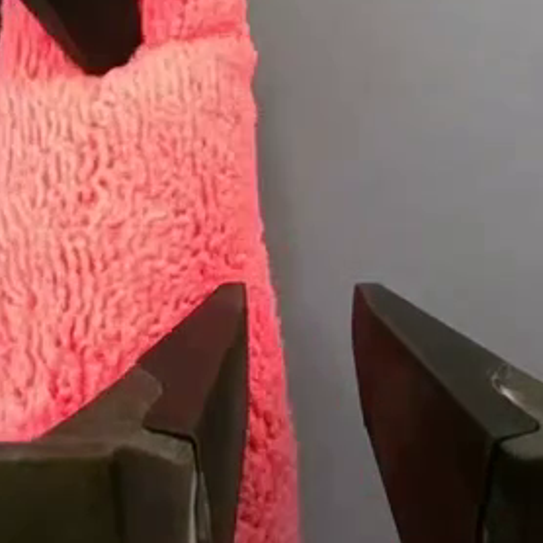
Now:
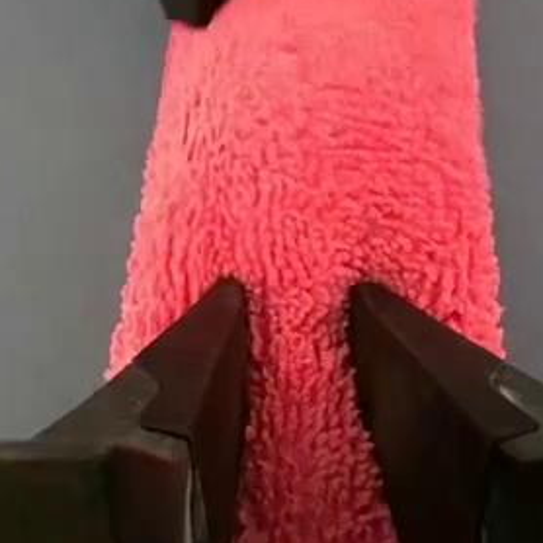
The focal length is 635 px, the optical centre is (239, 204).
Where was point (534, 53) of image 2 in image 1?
[289, 143]
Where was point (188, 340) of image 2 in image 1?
on the gripper
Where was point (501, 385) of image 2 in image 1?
on the gripper
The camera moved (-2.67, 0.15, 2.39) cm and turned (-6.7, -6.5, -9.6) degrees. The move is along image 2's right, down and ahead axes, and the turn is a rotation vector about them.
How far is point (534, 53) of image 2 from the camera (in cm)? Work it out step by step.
Same point in image 1: (289, 143)
Lens distortion: small
Corrected for the turn = (289, 143) rotated by (6.7, 6.5, 9.6) degrees = (380, 81)
Parallax in x = 380 - 534 = -154 px
Pixels from centre = 380 - 239 = 141 px
Depth = (focal length · move right - pixels from centre · move ahead) / parallax = (635 · (-2.67) - 141 · 2.39) / (-154) = (-1695.45 - 336.99) / (-154) = -2032.44 / (-154) = 13.2 cm
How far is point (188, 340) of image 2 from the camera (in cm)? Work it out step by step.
Same point in image 1: it moves with the camera, so can't triangulate
Depth by eye ≈ 8.2 cm
